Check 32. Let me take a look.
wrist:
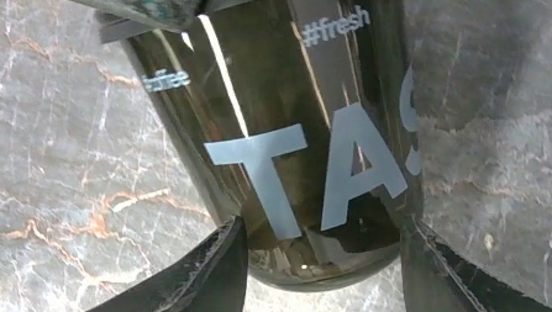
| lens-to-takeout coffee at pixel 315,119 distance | 0.13 metres. |
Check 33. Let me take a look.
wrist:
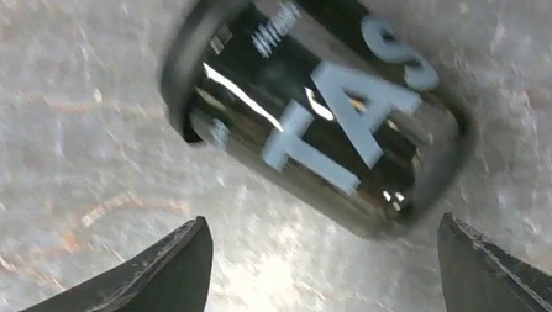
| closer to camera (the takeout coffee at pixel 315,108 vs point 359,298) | The takeout coffee at pixel 315,108. |
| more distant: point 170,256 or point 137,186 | Point 137,186. |
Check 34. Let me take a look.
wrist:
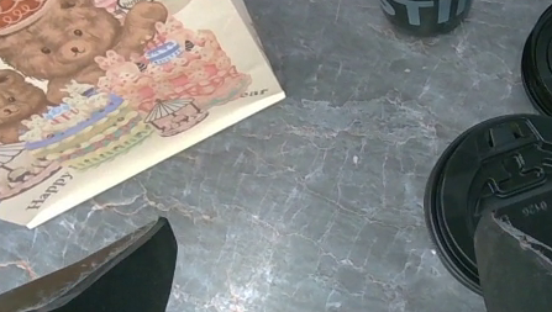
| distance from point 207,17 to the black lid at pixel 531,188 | 0.18 metres. |
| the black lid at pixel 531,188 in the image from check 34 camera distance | 0.22 metres. |
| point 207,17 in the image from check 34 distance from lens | 0.29 metres. |
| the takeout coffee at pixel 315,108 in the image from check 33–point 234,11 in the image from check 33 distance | 0.04 metres. |
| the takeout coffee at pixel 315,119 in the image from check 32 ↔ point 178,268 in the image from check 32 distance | 0.05 metres. |
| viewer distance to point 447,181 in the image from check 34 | 0.23 metres. |
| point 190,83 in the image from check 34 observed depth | 0.33 metres. |
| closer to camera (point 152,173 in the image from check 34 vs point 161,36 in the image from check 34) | Point 161,36 in the image from check 34. |
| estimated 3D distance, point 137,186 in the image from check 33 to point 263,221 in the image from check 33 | 0.07 metres. |
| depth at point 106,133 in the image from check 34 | 0.35 metres. |
